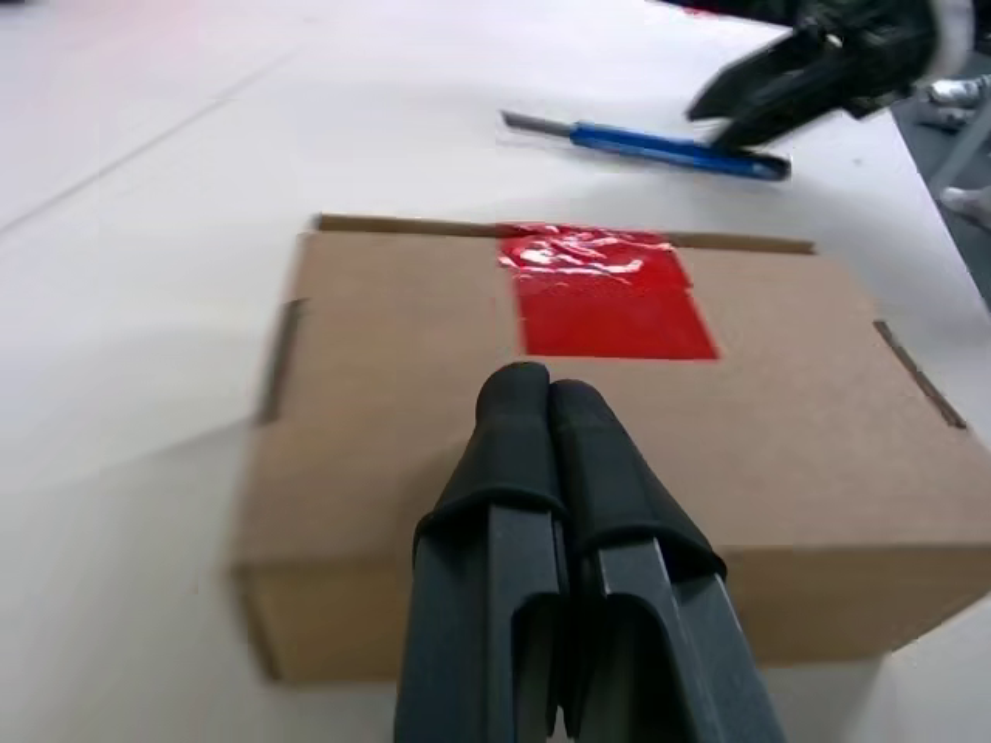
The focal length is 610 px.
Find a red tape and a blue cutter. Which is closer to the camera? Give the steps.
Red tape: pixel (600, 293), depth: about 14.4 cm
Blue cutter: pixel (686, 154), depth: about 32.5 cm
Compare the depths: 14.4 < 32.5
Closer to the camera: red tape
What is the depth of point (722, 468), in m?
0.109
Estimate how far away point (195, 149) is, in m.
0.299
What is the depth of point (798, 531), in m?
0.101
